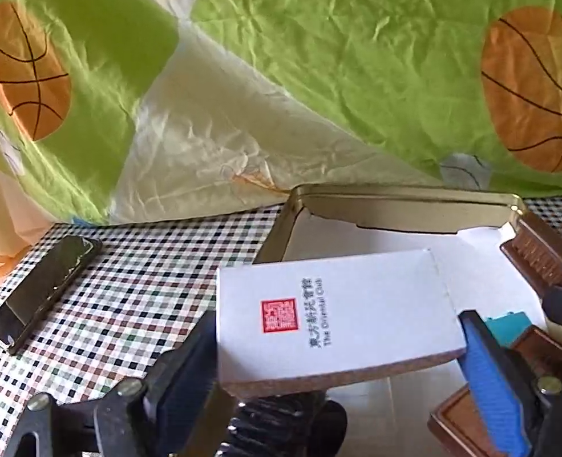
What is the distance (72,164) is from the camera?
312 millimetres

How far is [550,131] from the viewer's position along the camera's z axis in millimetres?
241

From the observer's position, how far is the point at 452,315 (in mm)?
100

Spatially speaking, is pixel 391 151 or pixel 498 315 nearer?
pixel 498 315

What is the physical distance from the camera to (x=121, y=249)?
1.123 feet

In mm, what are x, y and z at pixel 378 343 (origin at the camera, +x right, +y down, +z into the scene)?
(28, 35, 97)

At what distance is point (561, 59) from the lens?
0.671ft

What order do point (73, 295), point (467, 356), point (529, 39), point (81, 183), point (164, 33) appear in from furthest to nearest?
point (81, 183) → point (73, 295) → point (164, 33) → point (529, 39) → point (467, 356)

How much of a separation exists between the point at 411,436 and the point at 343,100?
0.251 m

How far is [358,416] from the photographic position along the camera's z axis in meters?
0.165

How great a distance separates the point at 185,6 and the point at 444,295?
0.920 ft

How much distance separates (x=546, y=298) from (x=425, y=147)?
0.202 meters

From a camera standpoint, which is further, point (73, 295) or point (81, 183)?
point (81, 183)

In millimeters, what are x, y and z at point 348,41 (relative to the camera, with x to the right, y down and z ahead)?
(48, -145, 238)

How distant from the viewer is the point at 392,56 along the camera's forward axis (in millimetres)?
238

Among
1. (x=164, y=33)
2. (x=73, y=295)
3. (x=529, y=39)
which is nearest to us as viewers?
(x=529, y=39)

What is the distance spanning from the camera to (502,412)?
6.5 cm

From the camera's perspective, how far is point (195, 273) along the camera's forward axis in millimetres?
296

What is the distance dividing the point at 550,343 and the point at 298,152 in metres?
0.263

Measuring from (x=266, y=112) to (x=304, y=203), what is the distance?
3.48 inches

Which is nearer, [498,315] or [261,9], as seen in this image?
[498,315]

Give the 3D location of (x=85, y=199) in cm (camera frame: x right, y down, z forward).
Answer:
(-21.2, -3.0, 33.3)

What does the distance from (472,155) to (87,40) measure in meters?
0.376
